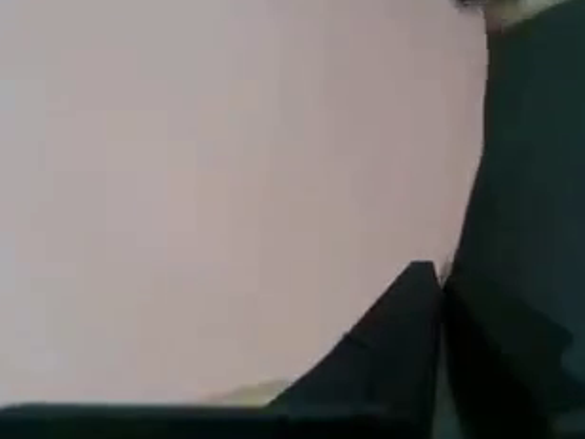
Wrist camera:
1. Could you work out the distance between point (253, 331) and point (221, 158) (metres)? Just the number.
0.056
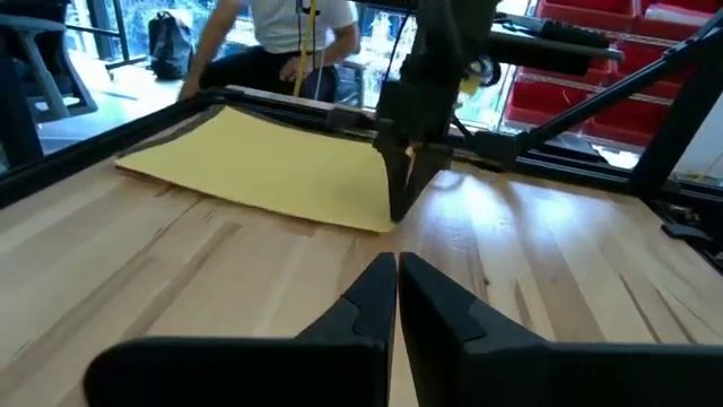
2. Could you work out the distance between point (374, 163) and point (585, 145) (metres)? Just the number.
0.419
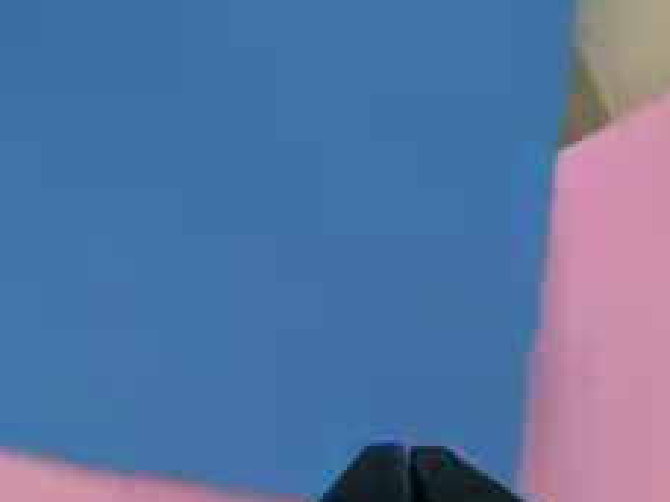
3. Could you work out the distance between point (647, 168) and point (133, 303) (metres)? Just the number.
0.137
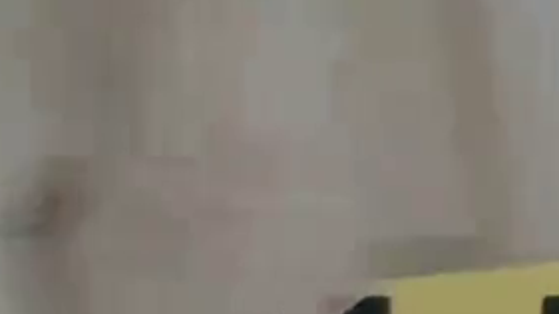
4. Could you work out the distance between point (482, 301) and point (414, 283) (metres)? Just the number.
0.022
